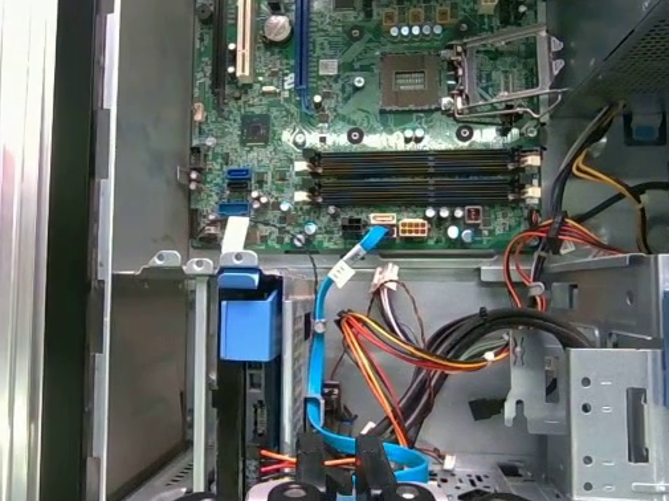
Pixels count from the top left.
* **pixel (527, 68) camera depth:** 0.37 meters
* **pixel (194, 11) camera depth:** 0.39 meters
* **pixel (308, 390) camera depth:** 0.29 meters
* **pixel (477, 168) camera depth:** 0.36 meters
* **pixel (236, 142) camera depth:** 0.38 meters
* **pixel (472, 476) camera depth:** 0.35 meters
